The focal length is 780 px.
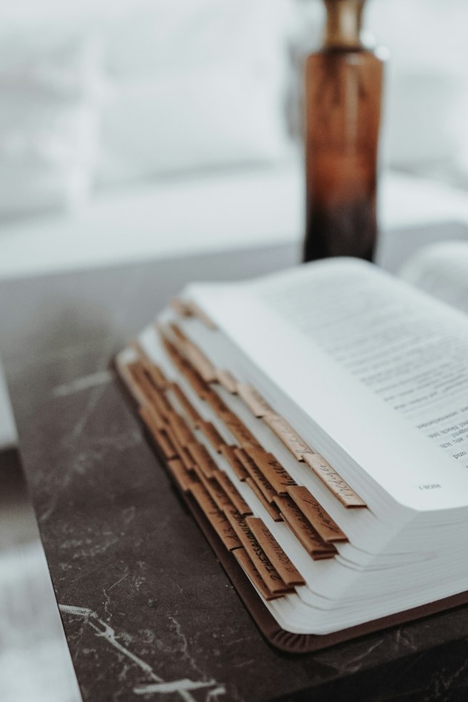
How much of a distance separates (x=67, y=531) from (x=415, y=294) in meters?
0.38

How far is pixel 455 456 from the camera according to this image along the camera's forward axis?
50 cm

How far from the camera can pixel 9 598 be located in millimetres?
1228

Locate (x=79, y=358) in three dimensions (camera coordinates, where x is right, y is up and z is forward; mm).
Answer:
(-171, -8, 865)

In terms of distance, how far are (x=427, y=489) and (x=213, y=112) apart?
1600 mm

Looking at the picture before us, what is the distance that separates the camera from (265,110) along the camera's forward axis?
6.55 feet

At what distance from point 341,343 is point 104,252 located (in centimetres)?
90

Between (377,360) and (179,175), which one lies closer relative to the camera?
(377,360)

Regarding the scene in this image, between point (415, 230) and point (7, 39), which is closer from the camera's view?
point (415, 230)

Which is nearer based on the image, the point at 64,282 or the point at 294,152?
the point at 64,282

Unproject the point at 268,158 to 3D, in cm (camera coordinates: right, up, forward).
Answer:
(9, 50, 200)

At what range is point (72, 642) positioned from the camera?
475 millimetres

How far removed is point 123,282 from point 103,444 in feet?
1.53

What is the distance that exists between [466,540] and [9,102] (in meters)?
1.52

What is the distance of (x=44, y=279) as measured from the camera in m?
1.15

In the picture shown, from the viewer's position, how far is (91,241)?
5.09ft

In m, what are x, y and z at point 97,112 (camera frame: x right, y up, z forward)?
(-0.32, 0.56, 1.79)

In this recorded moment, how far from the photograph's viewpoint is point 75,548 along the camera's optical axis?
0.56 m

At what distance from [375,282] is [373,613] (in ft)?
1.20

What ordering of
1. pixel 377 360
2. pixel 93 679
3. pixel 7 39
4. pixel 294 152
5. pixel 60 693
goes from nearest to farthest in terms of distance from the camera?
pixel 93 679, pixel 377 360, pixel 60 693, pixel 7 39, pixel 294 152

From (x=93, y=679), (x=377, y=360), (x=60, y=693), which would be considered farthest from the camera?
(x=60, y=693)

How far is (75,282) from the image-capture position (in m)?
1.14

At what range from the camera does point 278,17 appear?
2.09 m
